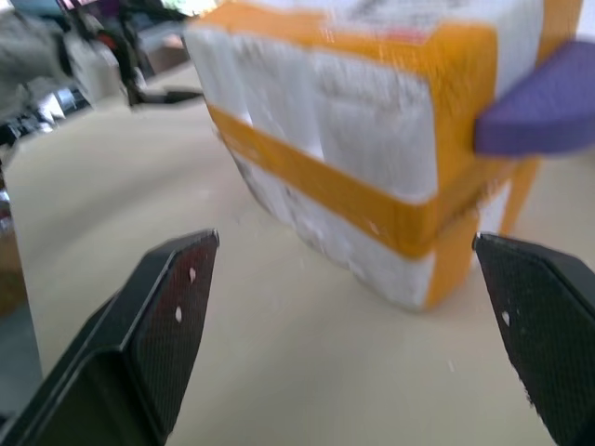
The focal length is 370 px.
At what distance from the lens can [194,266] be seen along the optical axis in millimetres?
85

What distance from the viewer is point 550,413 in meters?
0.07

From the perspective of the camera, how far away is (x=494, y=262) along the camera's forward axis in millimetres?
92

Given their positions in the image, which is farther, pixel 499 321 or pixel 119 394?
pixel 499 321

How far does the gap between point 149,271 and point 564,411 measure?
82mm

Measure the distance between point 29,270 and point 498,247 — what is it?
51.0 cm

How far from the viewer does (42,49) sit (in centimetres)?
37.6

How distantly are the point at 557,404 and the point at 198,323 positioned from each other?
0.246 feet

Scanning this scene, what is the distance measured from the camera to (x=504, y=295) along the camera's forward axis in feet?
0.28

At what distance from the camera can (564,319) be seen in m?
0.07

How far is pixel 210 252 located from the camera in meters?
0.10

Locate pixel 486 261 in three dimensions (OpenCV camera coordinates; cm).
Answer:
(5.1, 1.1, 9.5)

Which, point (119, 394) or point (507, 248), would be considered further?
point (507, 248)

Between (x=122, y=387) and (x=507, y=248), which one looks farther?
(x=507, y=248)

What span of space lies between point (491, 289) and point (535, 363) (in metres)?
0.02

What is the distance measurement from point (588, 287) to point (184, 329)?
0.257 feet

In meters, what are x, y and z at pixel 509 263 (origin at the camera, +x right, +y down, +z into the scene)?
(0.051, 0.010, 0.085)

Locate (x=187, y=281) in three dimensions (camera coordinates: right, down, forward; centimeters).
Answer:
(-2.3, 1.3, 7.9)

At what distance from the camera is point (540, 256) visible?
75 millimetres

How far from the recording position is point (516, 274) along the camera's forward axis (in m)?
0.08
